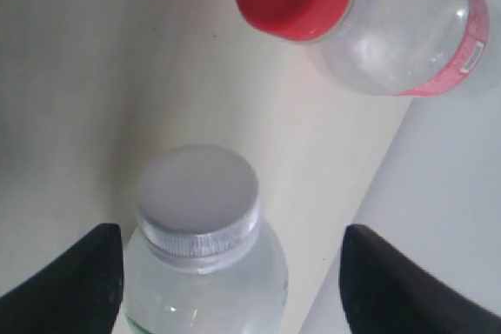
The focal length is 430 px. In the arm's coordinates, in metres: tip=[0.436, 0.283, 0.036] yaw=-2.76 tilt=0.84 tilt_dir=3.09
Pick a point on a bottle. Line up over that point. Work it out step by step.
Bottle: pixel (387, 14)
Spot straight below the gripper: (118, 158)
Error right in the image: about 0.084 m
Error up in the image: about 0.043 m
Image right, in the arm's axes = (cos(yaw), sin(yaw)) = (cos(-2.76), sin(-2.76)) = (-0.928, -0.372)
Image up, in the arm's axes = (-sin(yaw), cos(yaw)) = (0.372, -0.928)
Move = error right * image right + error up * image up = 0.084 * (-0.928, -0.372) + 0.043 * (0.372, -0.928) = (-0.062, -0.071) m
Goal = tip + move = (0.436, 0.283) + (-0.062, -0.071) = (0.374, 0.212) m
Distance to move = sqrt((-0.062)^2 + (-0.071)^2) = 0.094 m
Lined up before moving (within 0.02 m)? 0.094 >= 0.02, so no
